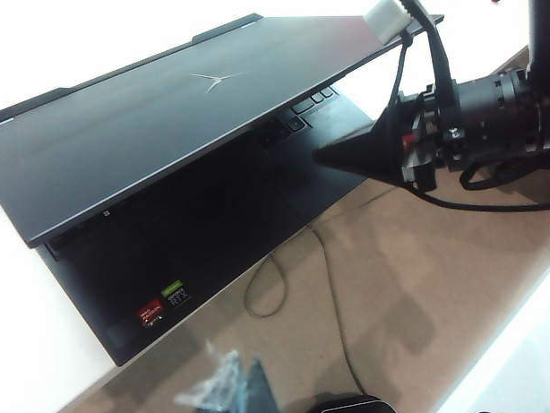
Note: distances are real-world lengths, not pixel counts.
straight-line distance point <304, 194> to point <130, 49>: 10.7 inches.
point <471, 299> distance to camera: 51.2 inches.
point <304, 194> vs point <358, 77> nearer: Point <304, 194>.
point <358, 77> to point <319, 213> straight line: 9.0 inches.
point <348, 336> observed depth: 46.1 inches.
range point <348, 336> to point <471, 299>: 17.6 inches.
